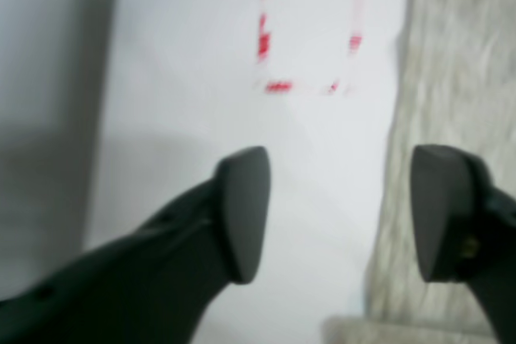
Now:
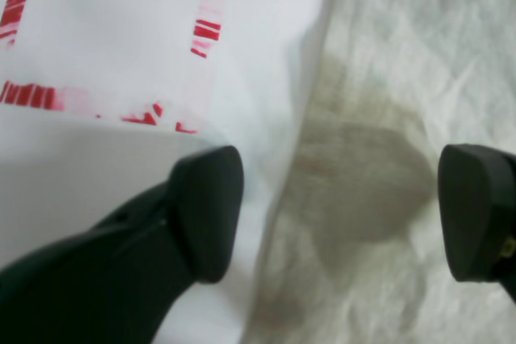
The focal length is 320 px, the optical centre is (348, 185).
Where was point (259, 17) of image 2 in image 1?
[372, 31]
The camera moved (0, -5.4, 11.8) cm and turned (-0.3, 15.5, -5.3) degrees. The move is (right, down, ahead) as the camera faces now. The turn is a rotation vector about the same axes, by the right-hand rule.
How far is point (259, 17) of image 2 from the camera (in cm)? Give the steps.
In image 1: (372, 31)
Lens distortion: small
With the camera's turn undone = (372, 31) rotated by (0.3, -15.5, 5.3) degrees = (299, 26)
Parallax in x = 299 - 259 = 40 px
Pixels from centre = 299 - 348 = -49 px
Depth = (focal length * move right - pixels from centre * move ahead) / parallax = (320 * 0 - (-49) * 11.8) / 40 = (0 - (-578.2)) / 40 = 578.2 / 40 = 14.5 cm
